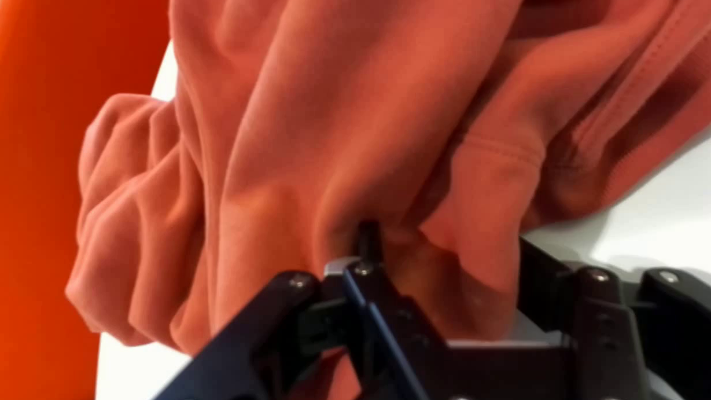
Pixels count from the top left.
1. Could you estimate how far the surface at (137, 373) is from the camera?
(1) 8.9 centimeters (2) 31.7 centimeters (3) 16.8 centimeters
(2)
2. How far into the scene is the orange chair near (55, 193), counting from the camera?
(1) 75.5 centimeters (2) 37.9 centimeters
(1)
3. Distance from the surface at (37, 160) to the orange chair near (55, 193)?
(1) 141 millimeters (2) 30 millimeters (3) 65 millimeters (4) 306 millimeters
(3)
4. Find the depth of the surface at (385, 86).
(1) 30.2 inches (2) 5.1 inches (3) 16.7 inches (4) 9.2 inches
(2)
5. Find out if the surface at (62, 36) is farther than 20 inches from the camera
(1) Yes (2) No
(1)
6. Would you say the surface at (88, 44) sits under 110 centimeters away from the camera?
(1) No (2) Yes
(2)
